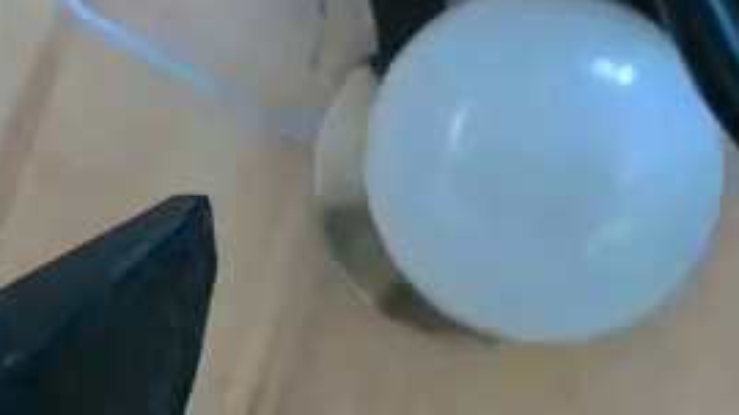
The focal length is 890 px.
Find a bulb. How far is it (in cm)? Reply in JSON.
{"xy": [542, 169], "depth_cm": 14.9}
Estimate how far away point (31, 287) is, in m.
0.08
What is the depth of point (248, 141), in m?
0.28
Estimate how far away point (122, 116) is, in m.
0.28
